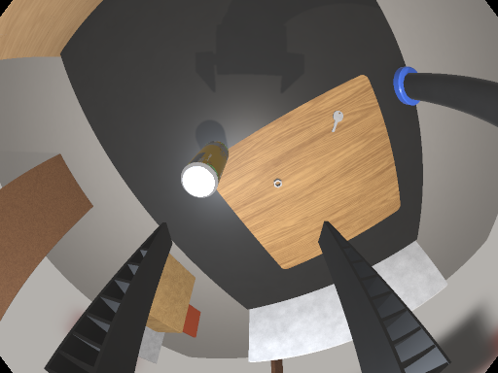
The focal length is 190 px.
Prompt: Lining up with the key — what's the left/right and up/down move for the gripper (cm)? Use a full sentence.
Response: For the TCP to aim directly at the key, the required in-plane correction is 18.0 centimeters right and 4.7 centimeters up.

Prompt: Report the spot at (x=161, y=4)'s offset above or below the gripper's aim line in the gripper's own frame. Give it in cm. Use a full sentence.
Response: According to the wrist camera, the spot at (x=161, y=4) sits relative to the claw's center line at 30.1 centimeters up.

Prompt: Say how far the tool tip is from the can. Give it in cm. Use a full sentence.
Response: Right now, the can is 14.9 centimeters from the gripper tips.

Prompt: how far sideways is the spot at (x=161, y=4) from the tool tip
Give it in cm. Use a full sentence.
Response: The lateral offset of the spot at (x=161, y=4) from the gripper fingertips is 16.5 centimeters left.

